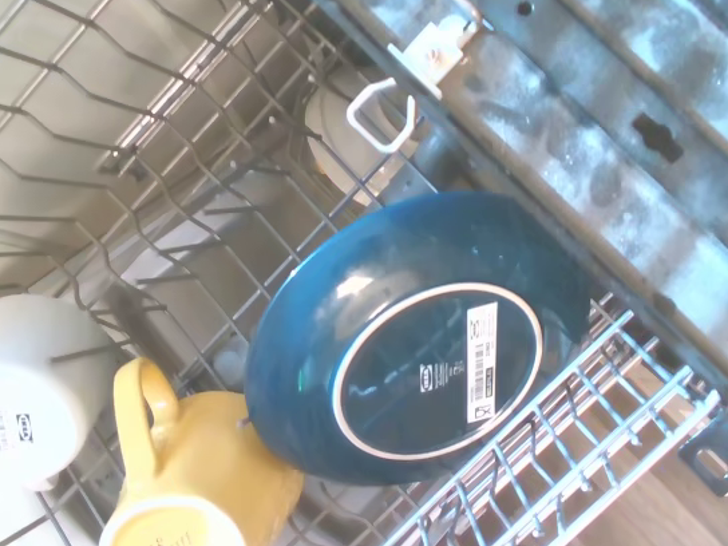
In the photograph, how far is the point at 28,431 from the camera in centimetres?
48.6

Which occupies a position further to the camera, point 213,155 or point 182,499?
point 213,155

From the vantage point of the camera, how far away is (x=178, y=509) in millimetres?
423

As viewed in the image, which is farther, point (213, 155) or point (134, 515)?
point (213, 155)

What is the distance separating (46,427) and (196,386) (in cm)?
10.2

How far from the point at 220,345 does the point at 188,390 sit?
1.51 inches

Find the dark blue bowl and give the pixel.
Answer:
(419, 337)

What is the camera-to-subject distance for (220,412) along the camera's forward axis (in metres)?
0.489

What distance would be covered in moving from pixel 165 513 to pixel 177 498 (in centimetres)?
1.1

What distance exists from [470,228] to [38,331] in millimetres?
283

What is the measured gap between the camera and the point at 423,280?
372 mm

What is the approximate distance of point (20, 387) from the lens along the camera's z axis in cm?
47.3

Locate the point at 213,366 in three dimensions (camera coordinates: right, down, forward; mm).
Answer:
(-102, 63, 549)

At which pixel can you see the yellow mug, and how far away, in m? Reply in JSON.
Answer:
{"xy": [192, 505], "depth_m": 0.422}

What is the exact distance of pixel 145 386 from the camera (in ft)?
1.567

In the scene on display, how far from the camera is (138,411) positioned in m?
0.461

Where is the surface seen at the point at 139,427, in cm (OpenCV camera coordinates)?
(-12.5, 8.6, 45.4)

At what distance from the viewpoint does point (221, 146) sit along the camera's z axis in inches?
23.67
